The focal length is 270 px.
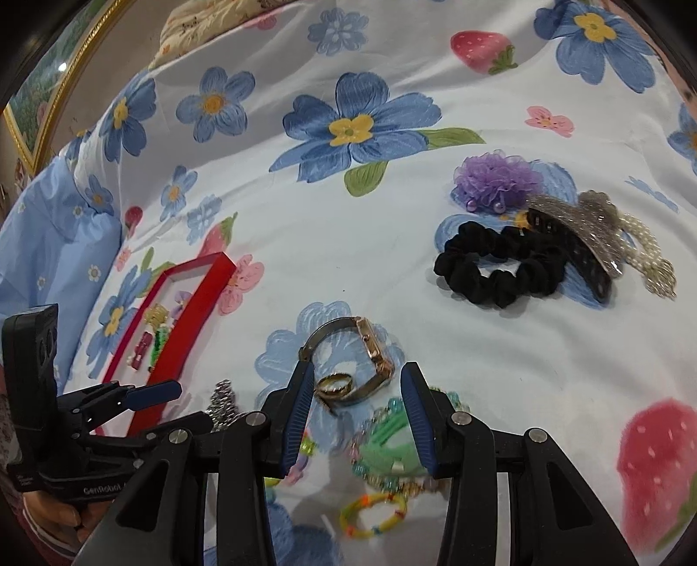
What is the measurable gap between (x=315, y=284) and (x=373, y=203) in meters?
0.10

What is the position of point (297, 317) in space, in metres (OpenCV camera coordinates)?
(-0.045, 0.015, 0.210)

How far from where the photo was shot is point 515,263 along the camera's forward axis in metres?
0.15

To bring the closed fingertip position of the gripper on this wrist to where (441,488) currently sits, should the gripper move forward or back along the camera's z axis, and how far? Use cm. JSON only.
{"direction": "back", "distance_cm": 2.5}

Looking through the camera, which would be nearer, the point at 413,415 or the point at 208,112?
the point at 413,415

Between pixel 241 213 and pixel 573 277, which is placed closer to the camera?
pixel 573 277

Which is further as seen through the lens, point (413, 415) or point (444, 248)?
point (444, 248)

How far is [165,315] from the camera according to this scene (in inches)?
12.46

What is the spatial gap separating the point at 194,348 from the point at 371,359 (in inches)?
7.76

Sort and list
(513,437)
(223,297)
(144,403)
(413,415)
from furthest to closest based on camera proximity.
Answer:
(223,297) > (144,403) > (413,415) > (513,437)

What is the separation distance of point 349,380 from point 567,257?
0.536 ft

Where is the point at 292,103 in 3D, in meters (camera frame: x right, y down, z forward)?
(-0.111, -0.354, 0.382)

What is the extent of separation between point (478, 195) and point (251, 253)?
24.8 cm

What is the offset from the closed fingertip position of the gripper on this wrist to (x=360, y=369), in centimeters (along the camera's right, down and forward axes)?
(0.3, 0.8, 3.7)

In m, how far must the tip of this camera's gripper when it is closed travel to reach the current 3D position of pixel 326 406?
0.05

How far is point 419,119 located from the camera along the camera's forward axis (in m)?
0.33

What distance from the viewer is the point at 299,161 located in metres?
0.38

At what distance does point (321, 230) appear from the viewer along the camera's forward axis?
0.26 meters

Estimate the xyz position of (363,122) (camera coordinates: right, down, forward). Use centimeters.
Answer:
(1.5, -28.6, 36.5)

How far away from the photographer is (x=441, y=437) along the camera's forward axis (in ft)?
0.23

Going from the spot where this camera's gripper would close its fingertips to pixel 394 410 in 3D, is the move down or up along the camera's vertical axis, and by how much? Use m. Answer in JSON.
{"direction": "down", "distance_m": 0.025}

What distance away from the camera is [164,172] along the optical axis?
47.5cm

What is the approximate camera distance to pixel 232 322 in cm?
24.1

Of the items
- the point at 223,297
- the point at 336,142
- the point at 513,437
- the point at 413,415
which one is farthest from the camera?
the point at 336,142

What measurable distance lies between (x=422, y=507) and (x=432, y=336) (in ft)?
0.33

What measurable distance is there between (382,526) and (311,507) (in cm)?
4.3

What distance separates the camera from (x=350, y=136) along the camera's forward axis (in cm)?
37.0
